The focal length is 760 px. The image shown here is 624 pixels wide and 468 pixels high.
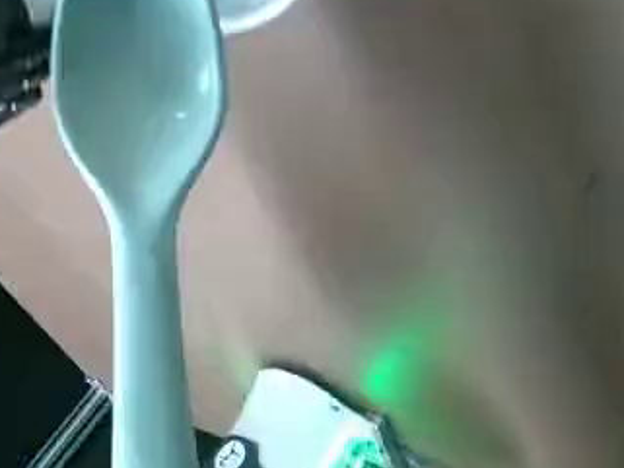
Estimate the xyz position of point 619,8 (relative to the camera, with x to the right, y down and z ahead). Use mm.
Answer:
(131, -97, 355)

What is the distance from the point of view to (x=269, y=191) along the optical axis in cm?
59.3

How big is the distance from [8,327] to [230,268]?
78.0 centimetres

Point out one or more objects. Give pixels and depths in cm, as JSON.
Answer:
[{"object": "spoon", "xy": [142, 278], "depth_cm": 15.3}]

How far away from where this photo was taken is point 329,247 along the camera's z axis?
23.85 inches

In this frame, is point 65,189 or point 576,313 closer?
point 576,313

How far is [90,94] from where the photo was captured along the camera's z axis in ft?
0.547

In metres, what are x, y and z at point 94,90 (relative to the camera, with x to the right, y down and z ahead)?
(-0.049, -0.032, 0.167)

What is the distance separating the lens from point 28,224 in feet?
3.055

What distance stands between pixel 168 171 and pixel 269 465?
0.655 metres

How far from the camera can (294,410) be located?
0.781m

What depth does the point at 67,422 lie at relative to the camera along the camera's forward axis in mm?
1345

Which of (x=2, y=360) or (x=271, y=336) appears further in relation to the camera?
(x=2, y=360)

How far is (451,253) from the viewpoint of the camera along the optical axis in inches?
20.96

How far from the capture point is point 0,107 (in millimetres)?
262

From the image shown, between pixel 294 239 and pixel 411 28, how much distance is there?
9.65 inches

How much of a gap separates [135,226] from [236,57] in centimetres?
36.2

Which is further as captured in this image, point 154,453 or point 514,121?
point 514,121
